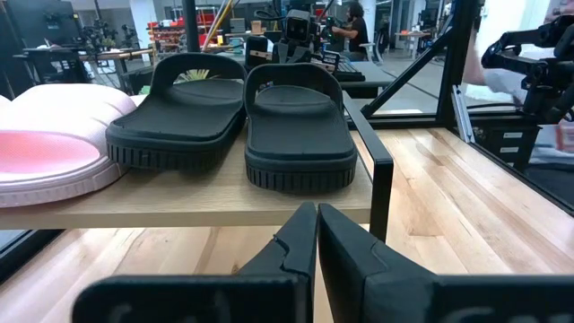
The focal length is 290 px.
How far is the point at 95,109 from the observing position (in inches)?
9.90

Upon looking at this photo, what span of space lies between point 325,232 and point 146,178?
0.674ft

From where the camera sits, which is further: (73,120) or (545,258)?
(545,258)

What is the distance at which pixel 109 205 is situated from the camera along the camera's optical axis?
211 millimetres

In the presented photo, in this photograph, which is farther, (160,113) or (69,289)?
(69,289)

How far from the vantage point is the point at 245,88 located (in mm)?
280

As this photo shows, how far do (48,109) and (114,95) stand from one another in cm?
5.5

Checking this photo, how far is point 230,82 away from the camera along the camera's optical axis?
351mm

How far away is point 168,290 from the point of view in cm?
3.5

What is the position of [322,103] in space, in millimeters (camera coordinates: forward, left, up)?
(284, -32, 59)

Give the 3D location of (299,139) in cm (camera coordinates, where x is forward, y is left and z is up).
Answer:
(21.9, -0.7, 1.9)

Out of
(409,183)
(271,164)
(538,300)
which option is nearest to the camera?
(538,300)

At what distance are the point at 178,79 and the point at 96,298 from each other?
1.187 ft

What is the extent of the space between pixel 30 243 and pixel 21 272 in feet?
0.146

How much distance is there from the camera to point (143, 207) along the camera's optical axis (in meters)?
0.209

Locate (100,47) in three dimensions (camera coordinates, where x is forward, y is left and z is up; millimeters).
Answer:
(3934, 2581, 1605)

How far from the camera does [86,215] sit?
0.668 feet

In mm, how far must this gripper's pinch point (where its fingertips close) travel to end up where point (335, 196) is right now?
96

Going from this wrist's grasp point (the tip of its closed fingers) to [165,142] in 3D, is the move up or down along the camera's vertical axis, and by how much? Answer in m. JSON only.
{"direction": "up", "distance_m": 0.035}

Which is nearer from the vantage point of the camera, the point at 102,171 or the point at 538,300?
the point at 538,300

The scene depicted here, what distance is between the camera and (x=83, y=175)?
0.212 meters

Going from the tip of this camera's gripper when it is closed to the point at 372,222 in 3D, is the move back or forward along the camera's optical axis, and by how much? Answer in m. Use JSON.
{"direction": "forward", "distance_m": 0.085}

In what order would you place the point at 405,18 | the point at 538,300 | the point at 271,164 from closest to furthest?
the point at 538,300 → the point at 271,164 → the point at 405,18

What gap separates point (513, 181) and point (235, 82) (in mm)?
567

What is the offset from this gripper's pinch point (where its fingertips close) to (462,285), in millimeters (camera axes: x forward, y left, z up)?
(-74, -11, 4)

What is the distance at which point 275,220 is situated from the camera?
0.674 ft

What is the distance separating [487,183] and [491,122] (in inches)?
15.45
